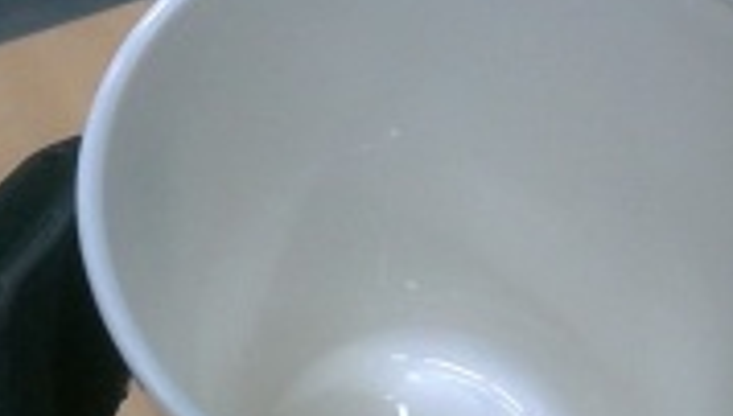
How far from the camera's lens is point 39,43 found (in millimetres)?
450

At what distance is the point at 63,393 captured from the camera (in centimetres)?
7.9

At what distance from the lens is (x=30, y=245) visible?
2.81 inches

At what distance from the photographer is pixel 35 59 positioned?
44.1cm
